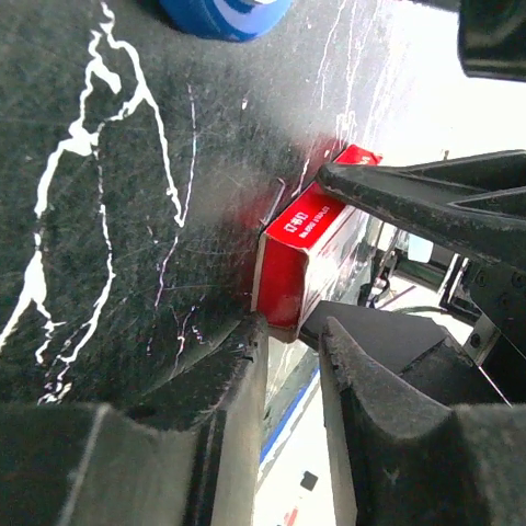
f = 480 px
- Give the straight-line distance between the box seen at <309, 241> and the tool tip. (Unit: centimetres)
- 3cm.
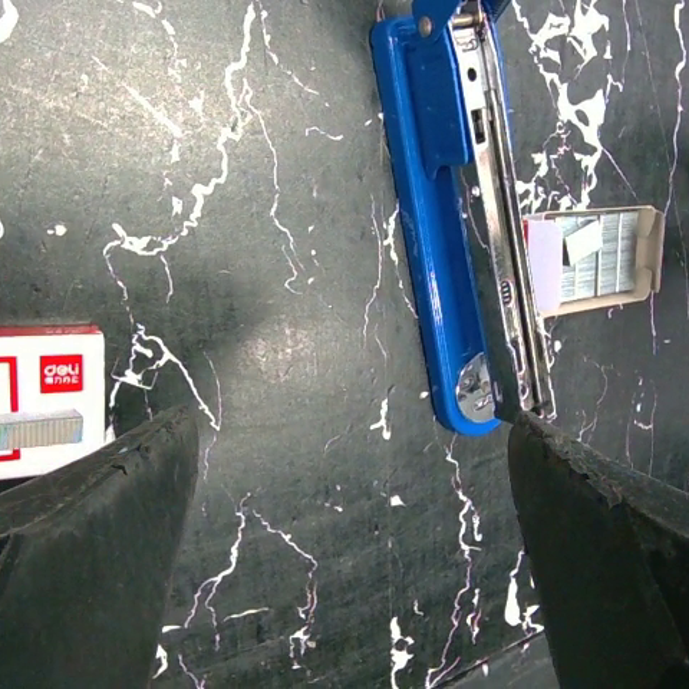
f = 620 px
- Give the straight-line distance between the stapler seen at <437, 61> and the tool tip.
[A] 11cm
[B] 22cm
[C] 43cm
- A
